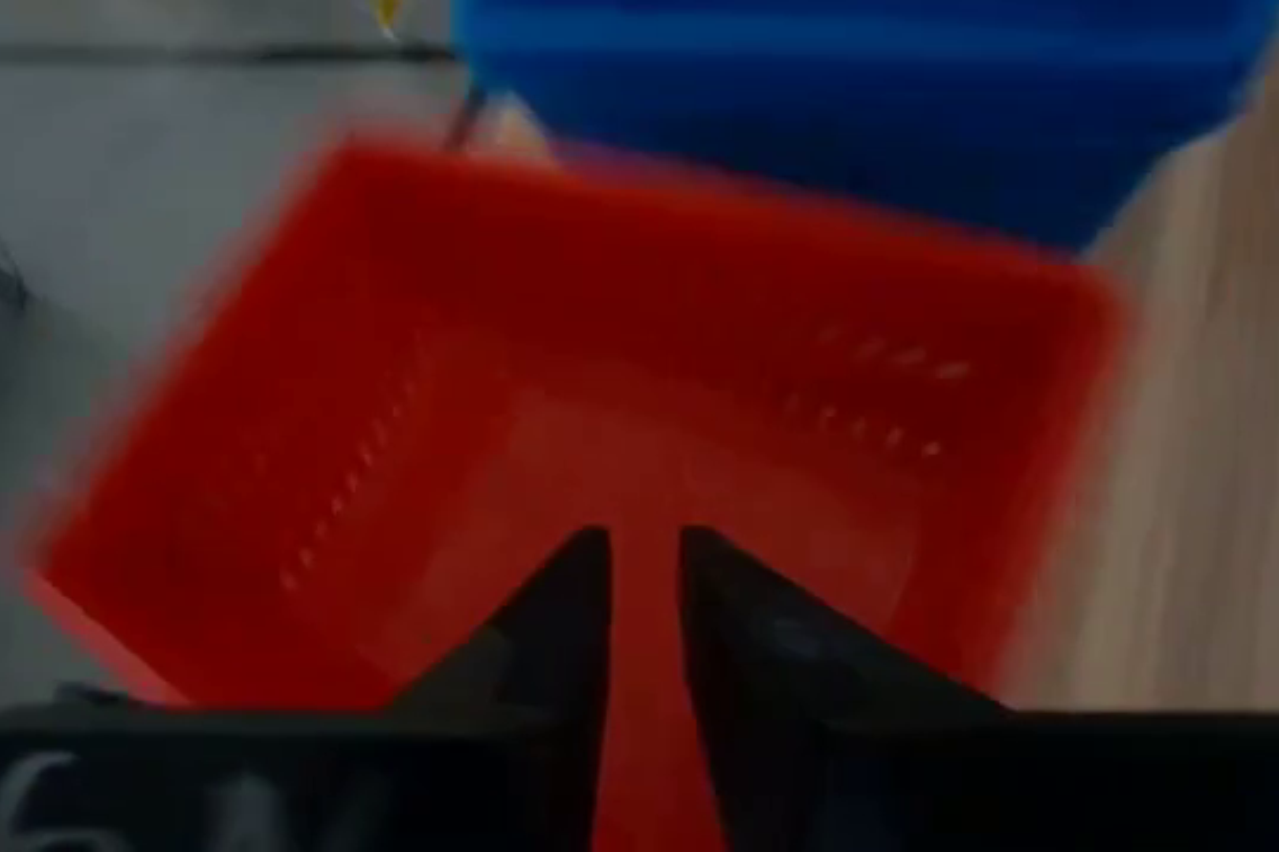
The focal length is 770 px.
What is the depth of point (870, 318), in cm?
13.6
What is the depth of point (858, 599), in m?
0.155
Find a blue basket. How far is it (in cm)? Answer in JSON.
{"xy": [991, 114], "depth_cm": 12.8}
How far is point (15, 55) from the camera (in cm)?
267.7
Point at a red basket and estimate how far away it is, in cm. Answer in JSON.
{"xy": [517, 356], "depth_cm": 19.8}
